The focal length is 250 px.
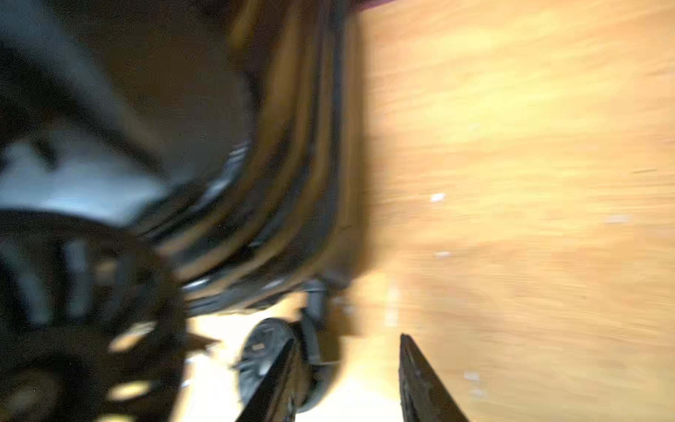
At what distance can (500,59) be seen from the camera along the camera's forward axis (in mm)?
255

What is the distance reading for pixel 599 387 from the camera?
13.1 centimetres

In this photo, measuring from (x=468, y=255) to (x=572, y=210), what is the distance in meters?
0.075

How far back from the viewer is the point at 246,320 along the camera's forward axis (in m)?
0.209

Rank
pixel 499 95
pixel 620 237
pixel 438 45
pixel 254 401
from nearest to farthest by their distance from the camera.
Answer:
pixel 254 401
pixel 620 237
pixel 499 95
pixel 438 45

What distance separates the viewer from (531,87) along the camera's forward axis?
0.229 m

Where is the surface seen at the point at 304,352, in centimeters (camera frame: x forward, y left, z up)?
(16.2, 2.1, -8.6)

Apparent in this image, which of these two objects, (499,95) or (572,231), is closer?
(572,231)

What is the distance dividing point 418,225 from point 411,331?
75 mm

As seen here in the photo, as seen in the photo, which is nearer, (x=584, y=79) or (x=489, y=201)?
(x=489, y=201)

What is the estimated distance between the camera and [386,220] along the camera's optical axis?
0.699 ft

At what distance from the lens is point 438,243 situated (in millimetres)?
191

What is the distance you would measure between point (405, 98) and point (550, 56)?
0.136 meters

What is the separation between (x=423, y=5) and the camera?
0.340m

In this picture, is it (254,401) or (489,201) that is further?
(489,201)

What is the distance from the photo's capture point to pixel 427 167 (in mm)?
224

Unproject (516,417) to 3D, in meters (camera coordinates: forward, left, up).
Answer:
(0.136, -0.097, -0.105)

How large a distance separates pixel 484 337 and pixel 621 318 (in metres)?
0.072

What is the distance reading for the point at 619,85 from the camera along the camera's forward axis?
0.203m

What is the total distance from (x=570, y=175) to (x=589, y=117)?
0.057 m

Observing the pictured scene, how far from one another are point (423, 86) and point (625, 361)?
0.252m

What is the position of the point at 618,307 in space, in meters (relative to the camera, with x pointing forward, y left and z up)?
(0.143, -0.161, -0.052)

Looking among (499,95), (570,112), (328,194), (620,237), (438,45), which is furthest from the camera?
(438,45)
